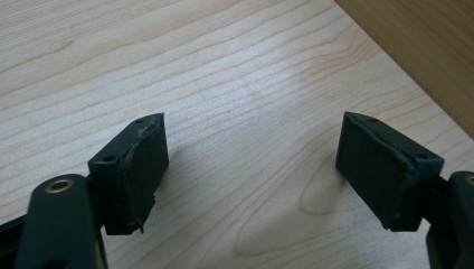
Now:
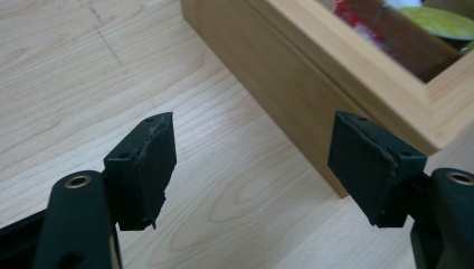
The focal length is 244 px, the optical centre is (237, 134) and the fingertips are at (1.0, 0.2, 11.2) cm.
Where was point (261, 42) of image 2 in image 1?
out of view
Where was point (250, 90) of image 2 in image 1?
[356, 18]
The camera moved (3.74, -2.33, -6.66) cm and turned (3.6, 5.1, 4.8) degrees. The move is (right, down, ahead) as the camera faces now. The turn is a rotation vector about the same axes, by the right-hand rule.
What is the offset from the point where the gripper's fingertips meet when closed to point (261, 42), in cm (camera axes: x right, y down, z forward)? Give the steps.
In image 1: out of view, so can't triangulate
Estimated depth ≈ 15.9 cm
Right of the camera = (x − centre x) × depth / focal length = (261 − 237) × 15.9 / 244 = 1.6 cm
Down from the camera = (y − centre y) × depth / focal length = (42 − 134) × 15.9 / 244 = -6.0 cm
Offset = (right, down, depth) − fingertips = (1.6, -6.0, 15.9) − (1.0, 0.2, 11.2) = (0.6, -6.2, 4.7) cm
If I closed now, would that point be between the fingertips? no
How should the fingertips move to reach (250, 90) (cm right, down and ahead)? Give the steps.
In image 1: (356, 18)
Lens distortion: small
Corrected for the turn = (356, 18) rotated by (-3.6, -5.1, -4.8) degrees = (319, 32)
Parallax in x = 319 − 250 = 69 px
Pixels from centre = 319 − 237 = 82 px
Depth = (focal length × move right − pixels from centre × move ahead) / parallax = (244 × 3.74 − 82 × (-6.66)) / 69 = (912.56 − (-546.12)) / 69 = 1458.68 / 69 = 21.1 cm
Right of the camera = (x − centre x) × depth / focal length = (250 − 237) × 21.1 / 244 = 1.1 cm
Down from the camera = (y − centre y) × depth / focal length = (90 − 134) × 21.1 / 244 = -3.8 cm
Offset = (right, down, depth) − fingertips = (1.1, -3.8, 21.1) − (1.0, 0.2, 11.2) = (0.1, -4.0, 9.9) cm
If I closed now, would that point be between the fingertips? no
